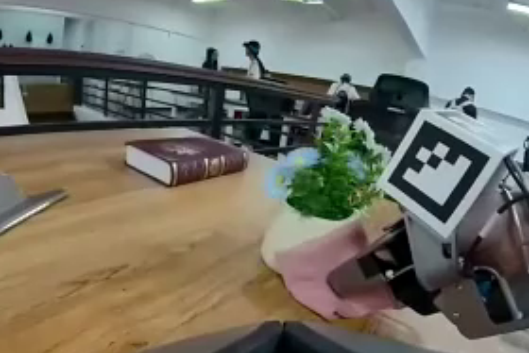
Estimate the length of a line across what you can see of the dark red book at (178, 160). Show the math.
Actual size ≈ 24.8 cm
Edges: (127, 165), (246, 155)
Size in the image = √((246 - 127)² + (165 - 155)²) = 119 px
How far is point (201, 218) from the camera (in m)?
0.397
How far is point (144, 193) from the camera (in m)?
0.431
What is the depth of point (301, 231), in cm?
29.4
